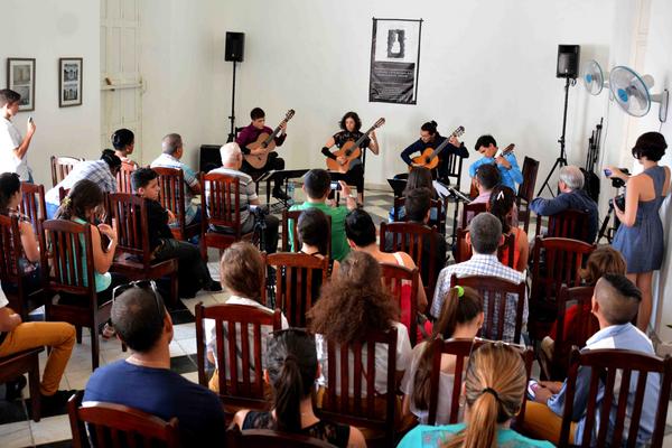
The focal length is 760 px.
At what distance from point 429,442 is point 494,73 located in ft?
28.1

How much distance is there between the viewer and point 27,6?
704 cm

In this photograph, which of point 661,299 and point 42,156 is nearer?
point 661,299

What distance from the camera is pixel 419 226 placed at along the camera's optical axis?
14.9 ft

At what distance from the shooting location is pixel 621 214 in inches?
199

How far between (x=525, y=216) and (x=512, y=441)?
528cm

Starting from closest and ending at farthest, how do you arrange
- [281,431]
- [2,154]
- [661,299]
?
[281,431] < [661,299] < [2,154]

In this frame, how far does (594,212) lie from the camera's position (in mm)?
5504

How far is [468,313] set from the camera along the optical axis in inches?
114

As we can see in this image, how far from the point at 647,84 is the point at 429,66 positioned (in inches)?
174

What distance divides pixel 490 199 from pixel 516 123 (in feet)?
17.8

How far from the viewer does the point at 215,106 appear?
11.1 m

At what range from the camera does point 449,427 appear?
2.14m

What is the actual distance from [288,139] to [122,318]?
8.73 metres

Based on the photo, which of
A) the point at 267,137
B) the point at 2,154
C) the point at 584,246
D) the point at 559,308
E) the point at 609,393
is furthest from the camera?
the point at 267,137

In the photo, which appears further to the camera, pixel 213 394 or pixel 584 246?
pixel 584 246

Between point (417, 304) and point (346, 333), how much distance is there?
991 mm

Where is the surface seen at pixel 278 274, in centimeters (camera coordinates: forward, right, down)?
(376, -28, 25)

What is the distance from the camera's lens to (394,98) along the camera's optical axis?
1049cm

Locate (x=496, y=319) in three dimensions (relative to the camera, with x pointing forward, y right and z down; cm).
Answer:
(369, 78, 46)

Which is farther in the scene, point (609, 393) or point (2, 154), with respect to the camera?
point (2, 154)

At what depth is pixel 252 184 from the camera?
6277 mm

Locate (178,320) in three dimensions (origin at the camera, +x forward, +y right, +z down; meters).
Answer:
(5.37, -1.11, 0.68)
